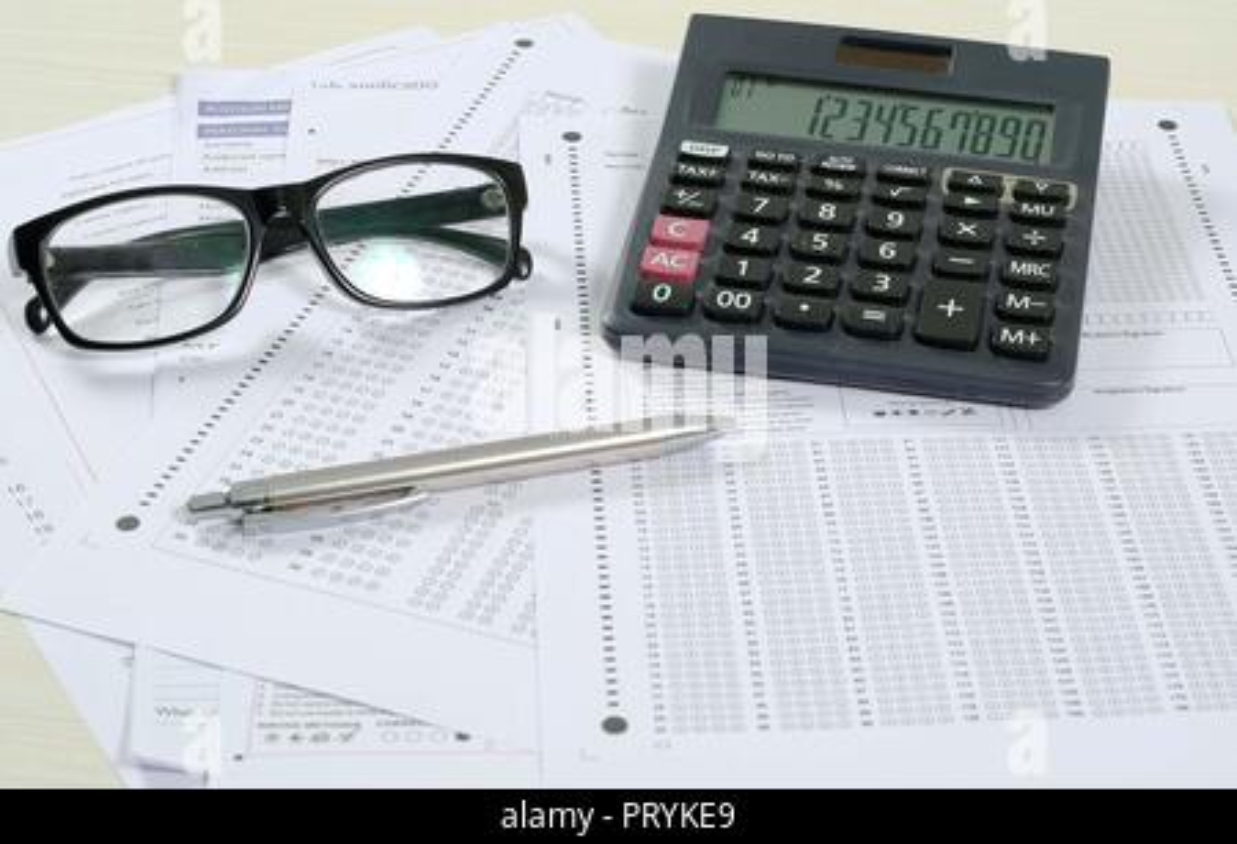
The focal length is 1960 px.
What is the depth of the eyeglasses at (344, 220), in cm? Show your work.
Edges: (13, 269), (528, 197)
Actual size parallel to the image plane: about 19.7 cm
Apparent size = sqrt((528 - 13)^2 + (269 - 197)^2) = 520 px
Distance = focal length * actual size / apparent size = 1960 * 19.7 / 520 = 74.3 cm
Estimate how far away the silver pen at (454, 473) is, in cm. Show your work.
Edges: (189, 518), (729, 428)
Actual size parallel to the image plane: about 18.3 cm
Apparent size = sqrt((729 - 189)^2 + (518 - 428)^2) = 547 px
Distance = focal length * actual size / apparent size = 1960 * 18.3 / 547 = 65.6 cm
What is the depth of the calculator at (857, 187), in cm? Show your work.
Edges: (641, 186), (1091, 240)
Actual size parallel to the image plane: about 16.9 cm
Apparent size = sqrt((1091 - 641)^2 + (240 - 186)^2) = 453 px
Distance = focal length * actual size / apparent size = 1960 * 16.9 / 453 = 73.1 cm
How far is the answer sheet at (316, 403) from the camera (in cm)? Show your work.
Edges: (562, 18), (411, 719)
Actual size parallel to the image plane: about 23.2 cm
Apparent size = sqrt((562 - 411)^2 + (719 - 18)^2) = 717 px
Distance = focal length * actual size / apparent size = 1960 * 23.2 / 717 = 63.4 cm
